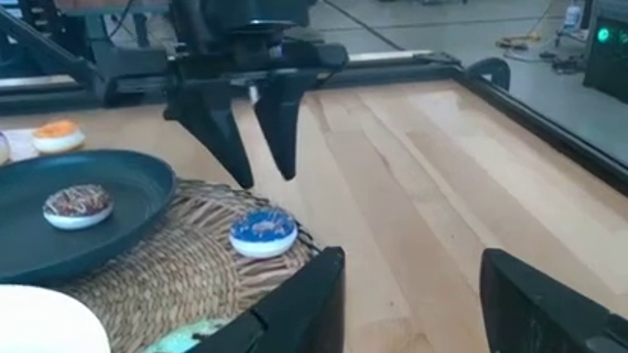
Find the distance between pixel column 396, row 116 and the camera.
Around 64.1 cm
Could you estimate how far the blue-purple sprinkled donut seen at column 262, row 233 is from the camera?
Around 37.0 cm
Say whether pixel column 496, row 99 is located less than 35 cm from the camera that shot this. (Y/N)
N
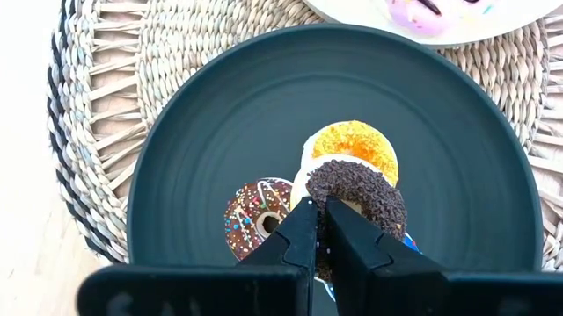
Find the distance between the orange-iced donut seen at column 355, row 147 and the camera.
Around 13.7 cm
Could you estimate how far the chocolate-sprinkled donut seen at column 364, row 192 is from the camera?
Around 10.5 cm
Say whether pixel column 51, row 183 is located less than 30 cm from the camera that shot this. (Y/N)
Y
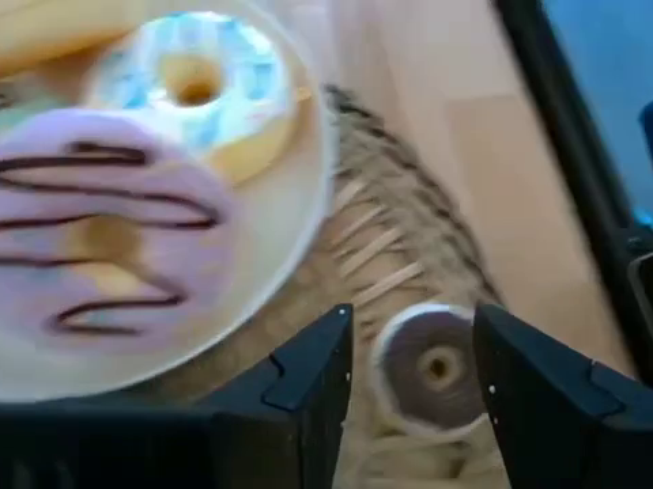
Find the distance between pixel column 68, row 341 and the camera.
Around 15.3 cm
Could you estimate how far the small chocolate-topped donut seen at column 429, row 370 is from the camera?
Around 15.7 cm
Say whether pixel column 471, row 207 is located less than 40 cm from the camera that shot this. (Y/N)
Y
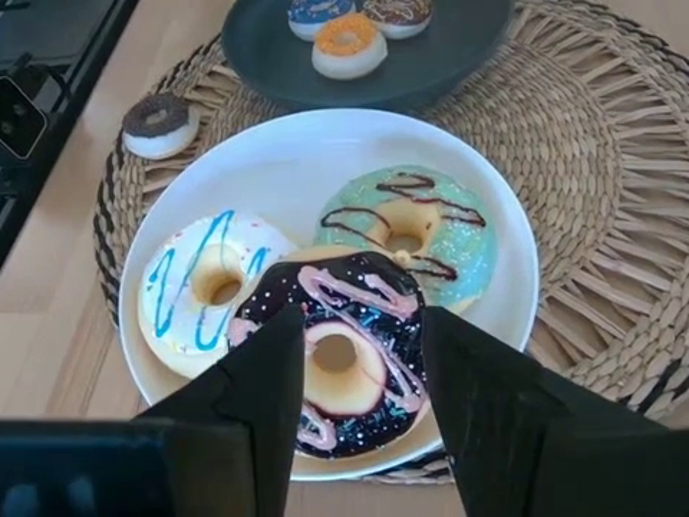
Find the distance between the dark-iced donut seen at column 339, row 359 and the camera.
Around 16.8 cm
Could you estimate how far the green donut seen at column 408, row 237 is from the camera?
Around 22.1 cm
Say whether pixel column 396, row 378 is located less than 20 cm from the camera that shot this. (Y/N)
Y
